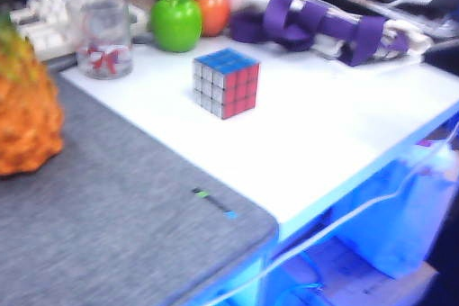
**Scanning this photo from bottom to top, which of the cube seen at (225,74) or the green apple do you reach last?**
the green apple

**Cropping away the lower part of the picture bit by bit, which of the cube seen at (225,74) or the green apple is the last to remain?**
the green apple

